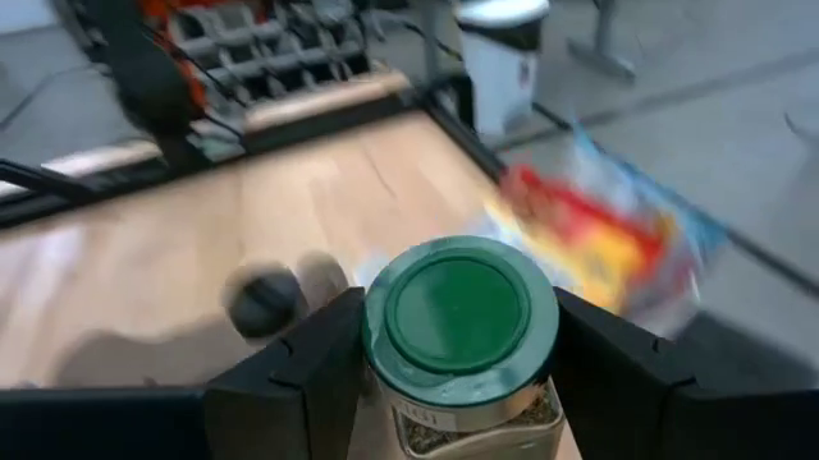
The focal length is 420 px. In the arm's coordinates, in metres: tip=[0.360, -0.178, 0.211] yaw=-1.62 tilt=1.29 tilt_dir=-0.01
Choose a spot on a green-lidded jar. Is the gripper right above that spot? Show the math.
Green-lidded jar: pixel (462, 334)
Where the gripper would land: (451, 303)
Offset right in the image ≈ 0.002 m
Offset up in the image ≈ -0.017 m
Image right, in the arm's axes = (cos(yaw), sin(yaw)) = (cos(-1.62), sin(-1.62)) = (-0.049, -0.999)
Image up, in the arm's axes = (-sin(yaw), cos(yaw)) = (0.999, -0.049)
Move = offset right × image right + offset up × image up = 0.002 × (-0.049, -0.999) + (-0.017) × (0.999, -0.049) = (-0.017, -0.001) m
Goal = tip + move = (0.360, -0.178) + (-0.017, -0.001) = (0.343, -0.179) m
Distance to move = √((-0.017)² + (-0.001)²) = 0.017 m
Lined up (within 0.02 m)? 0.017 < 0.02, so yes
